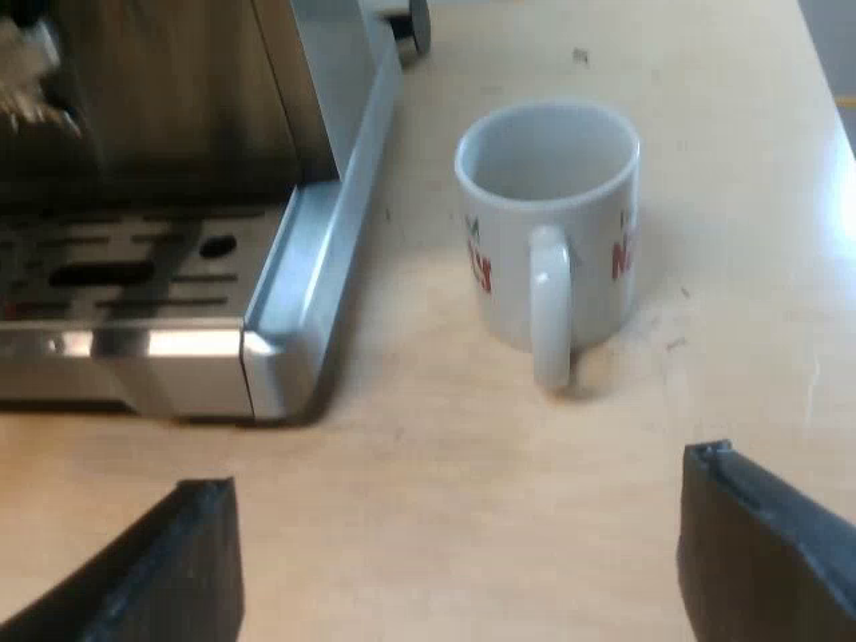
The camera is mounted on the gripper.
open gripper how much for the white printed mug at [515, 268]? A rough figure will do.
Approximately 8 cm.

